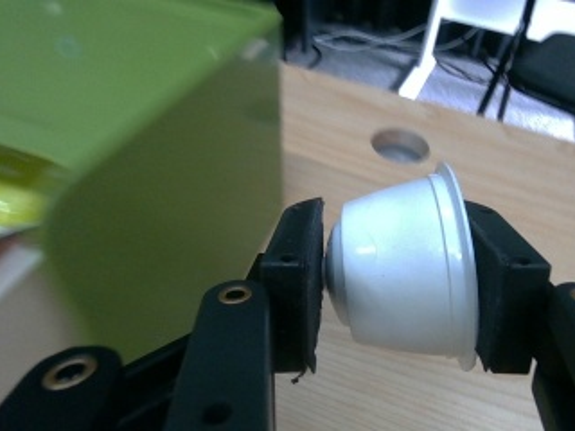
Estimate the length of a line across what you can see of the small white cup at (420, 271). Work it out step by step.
Actual span ≈ 3.2 cm
Endpoints: (327, 287), (474, 263)
Span in the image = √((474 - 327)² + (287 - 263)²) = 149 px
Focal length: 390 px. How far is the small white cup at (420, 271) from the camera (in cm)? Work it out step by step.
Distance from the camera = focal length × actual span / span in the image = 390 × 3.2 / 149 = 8.4 cm
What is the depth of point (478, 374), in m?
0.20
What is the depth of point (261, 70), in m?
0.17
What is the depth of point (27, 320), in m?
0.09
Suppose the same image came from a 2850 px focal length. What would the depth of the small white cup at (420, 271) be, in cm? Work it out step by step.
Distance from the camera = focal length × actual span / span in the image = 2850 × 3.2 / 149 = 61.2 cm
